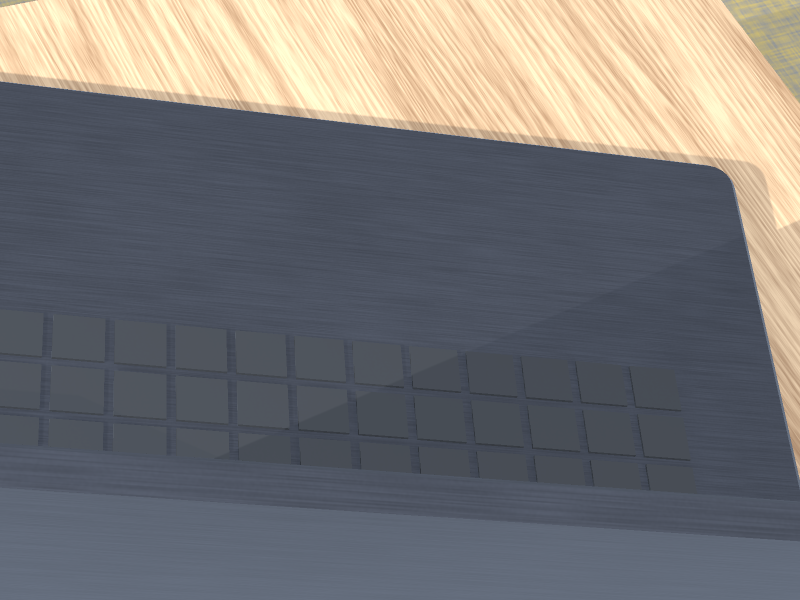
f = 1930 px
**Question:** Distance, the spot at pixel (679, 431) to the spot at pixel (567, 288)?
[a] 6.3 cm [b] 14.2 cm [c] 4.2 cm [d] 9.5 cm
**Answer:** [a]

**Question:** From where the camera stands, is the spot at pixel (679, 431) or the spot at pixel (362, 508) closer?
[a] the spot at pixel (362, 508) [b] the spot at pixel (679, 431)
**Answer:** [a]

**Question:** Quick one: depth of the spot at pixel (567, 288)?
[a] 65.7 cm [b] 137.5 cm
**Answer:** [a]

**Question:** Determine the distance from the spot at pixel (78, 103) to the spot at pixel (362, 508).
[a] 10.4 cm [b] 33.8 cm [c] 5.7 cm [d] 18.7 cm
**Answer:** [b]

**Question:** Give me the direct distance from the spot at pixel (611, 260) to the spot at pixel (766, 447).
[a] 5.5 cm [b] 8.5 cm
**Answer:** [b]

